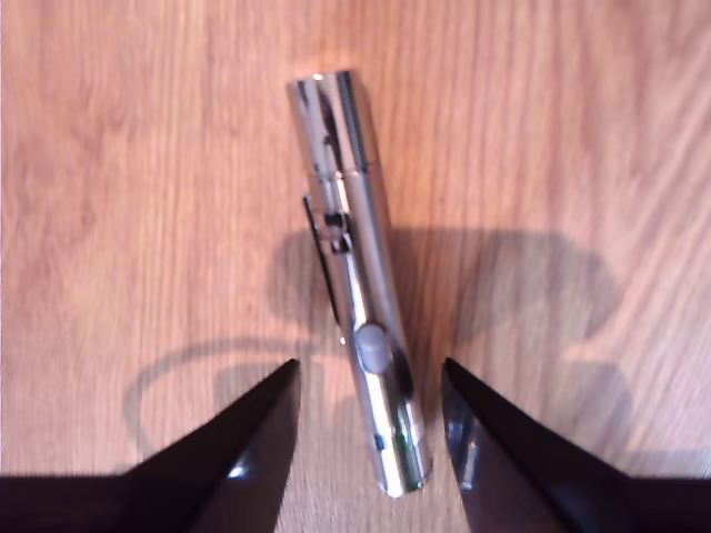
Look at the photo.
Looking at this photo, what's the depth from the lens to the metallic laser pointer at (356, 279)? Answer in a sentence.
From where the picture was taken, the metallic laser pointer at (356, 279) is about 12.0 cm away.
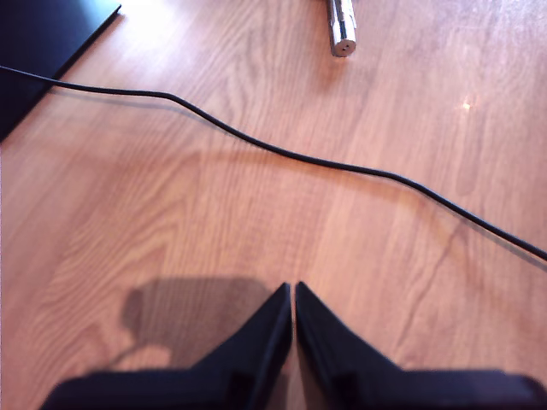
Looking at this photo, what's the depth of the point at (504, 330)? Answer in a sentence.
From where the picture was taken, the point at (504, 330) is about 21.5 cm away.
